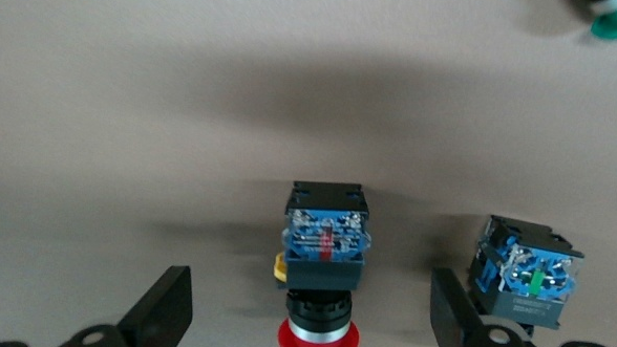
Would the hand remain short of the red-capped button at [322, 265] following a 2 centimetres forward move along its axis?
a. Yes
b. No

b

